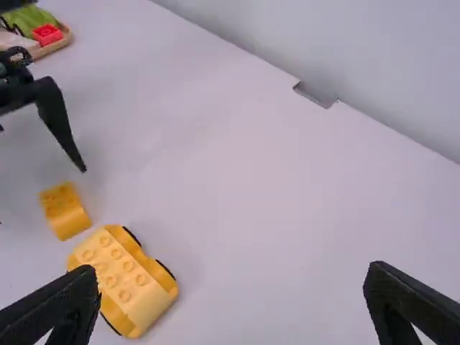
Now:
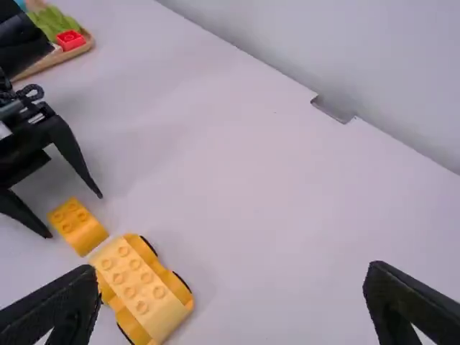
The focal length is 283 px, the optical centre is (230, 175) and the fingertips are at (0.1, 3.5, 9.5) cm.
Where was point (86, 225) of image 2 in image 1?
[71, 212]
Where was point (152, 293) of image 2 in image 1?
[135, 282]
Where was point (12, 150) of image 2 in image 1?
out of view
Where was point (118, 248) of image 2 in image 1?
[99, 238]
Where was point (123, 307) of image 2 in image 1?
[106, 296]
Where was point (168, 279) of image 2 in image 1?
[151, 267]
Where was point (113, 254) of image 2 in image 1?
[95, 244]
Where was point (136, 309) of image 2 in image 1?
[119, 297]
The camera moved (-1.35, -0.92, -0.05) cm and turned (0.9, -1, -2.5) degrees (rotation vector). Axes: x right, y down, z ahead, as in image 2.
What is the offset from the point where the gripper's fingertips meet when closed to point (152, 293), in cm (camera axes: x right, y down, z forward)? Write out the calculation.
In image 1: (135, 282)
Lens distortion: small
Without the rotation = (135, 282) rotated by (-0.9, 1, 2.5) degrees = (135, 282)
Disparity in x = 135 - 152 = -17 px
Pixels from centre = 135 - 230 = -95 px
Depth = (focal length * move right - pixels from centre * move ahead) / disparity = (283 * (-1.35) - (-95) * (-0.05)) / (-17) = (-382.05 - 4.75) / (-17) = -386.8 / (-17) = 22.8 cm
Right of the camera = (x - centre x) * depth / focal length = (152 - 230) * 22.8 / 283 = -6.3 cm
Down from the camera = (y - centre y) * depth / focal length = (293 - 175) * 22.8 / 283 = 9.5 cm
Offset = (right, down, depth) - fingertips = (-6.3, 9.5, 22.8) - (0.1, 3.5, 9.5) = (-6.4, 6.0, 13.3) cm
Between the fingers? no
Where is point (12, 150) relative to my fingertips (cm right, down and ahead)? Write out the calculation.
In image 1: out of view, so can't triangulate
Depth by eye ~ 24.5 cm
Right of the camera ~ -19.2 cm
Down from the camera ~ -2.2 cm
Offset = (right, down, depth) - fingertips = (-19.2, -2.2, 24.5) - (0.1, 3.5, 9.5) = (-19.3, -5.7, 15.0) cm
Between the fingers? no
